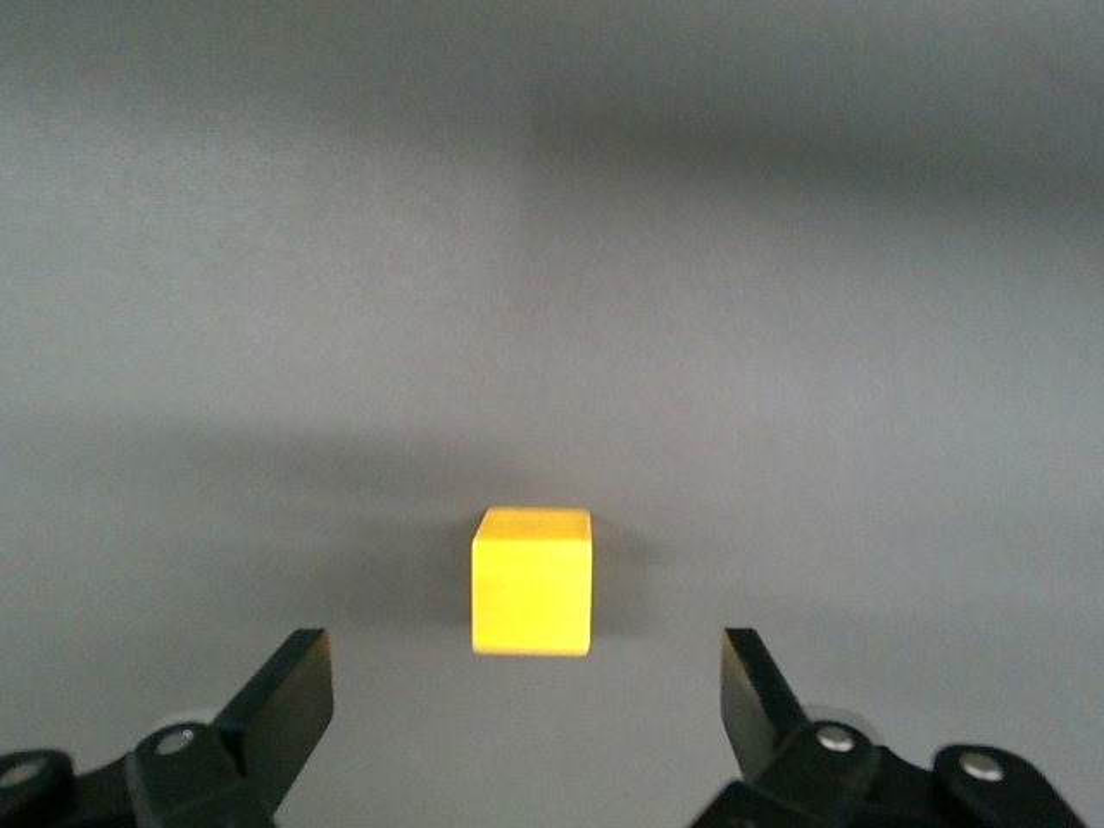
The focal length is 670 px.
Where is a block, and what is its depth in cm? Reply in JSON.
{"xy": [532, 582], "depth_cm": 27.3}
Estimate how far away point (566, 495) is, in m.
0.322
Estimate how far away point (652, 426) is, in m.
0.318
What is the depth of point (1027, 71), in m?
0.300
